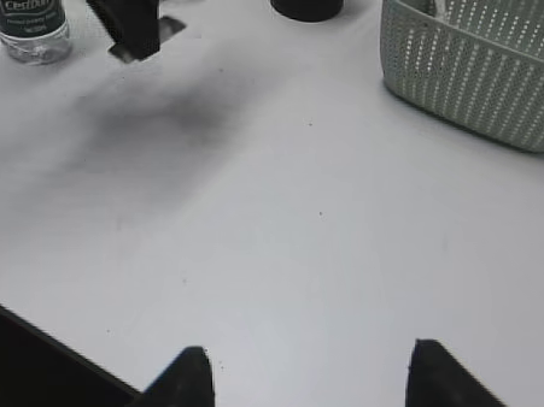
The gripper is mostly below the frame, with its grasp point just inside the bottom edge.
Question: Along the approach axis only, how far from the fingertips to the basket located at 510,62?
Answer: 360 millimeters.

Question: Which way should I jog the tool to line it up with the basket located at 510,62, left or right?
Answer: Right.

